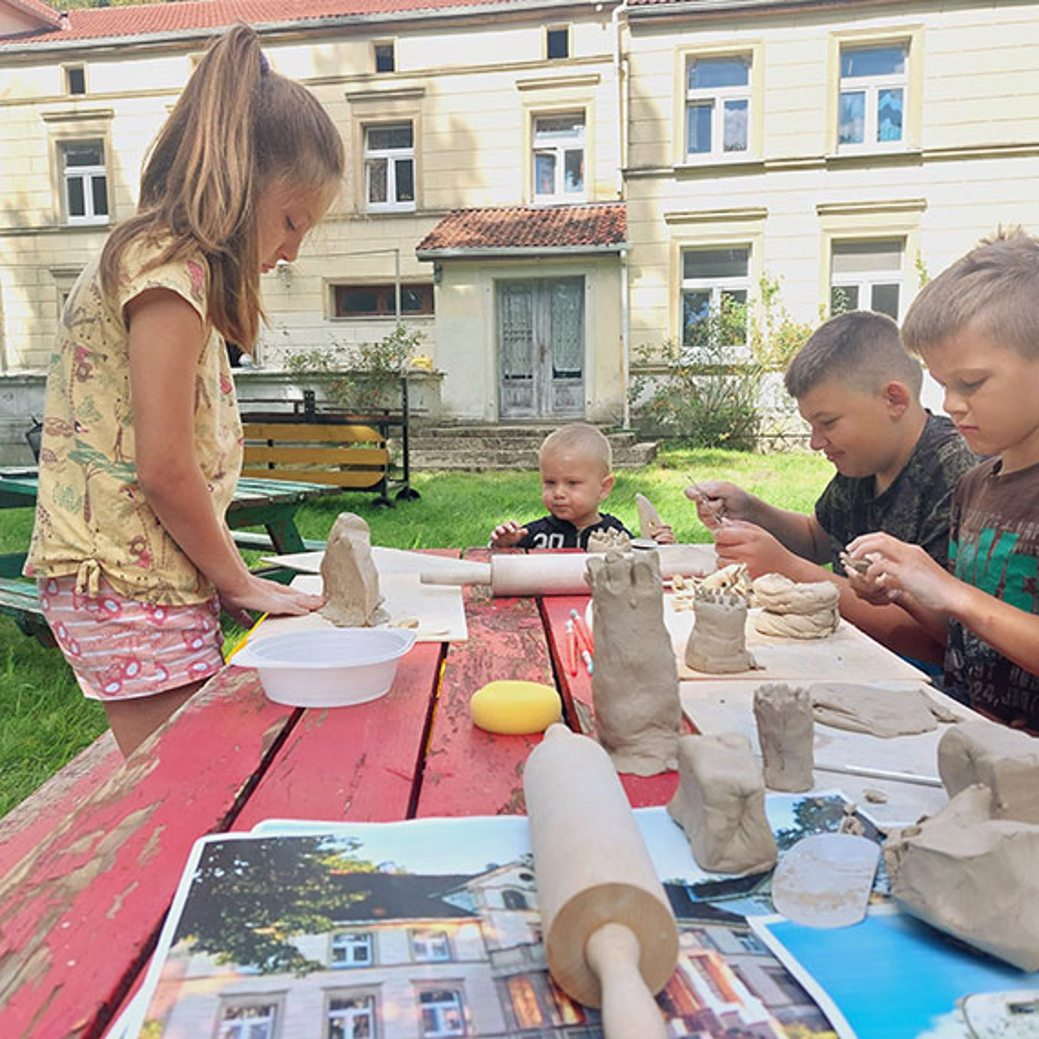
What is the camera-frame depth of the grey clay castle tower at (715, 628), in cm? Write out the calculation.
Edges: (719, 593), (719, 675)
Actual span across the view ≈ 15.1 cm
Span in pixels = 675 − 593 = 82 px
Focal length ≈ 860 px
Depth = focal length × actual span / span in pixels = 860 × 15.1 / 82 = 158.4 cm
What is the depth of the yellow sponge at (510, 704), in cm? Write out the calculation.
Edges: (469, 707), (561, 707)
Actual span across the view ≈ 13.8 cm
Span in pixels = 561 − 469 = 92 px
Depth = focal length × actual span / span in pixels = 860 × 13.8 / 92 = 129.0 cm
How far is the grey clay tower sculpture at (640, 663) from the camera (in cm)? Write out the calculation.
Edges: (620, 551), (646, 776)
Actual span across the view ≈ 31.9 cm
Span in pixels = √((646 − 620)² + (776 − 551)²) = 226 px
Depth = focal length × actual span / span in pixels = 860 × 31.9 / 226 = 121.4 cm
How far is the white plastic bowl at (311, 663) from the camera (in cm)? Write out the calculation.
Edges: (230, 663), (400, 663)
Actual span across the view ≈ 28.2 cm
Span in pixels = 400 − 230 = 170 px
Depth = focal length × actual span / span in pixels = 860 × 28.2 / 170 = 142.7 cm
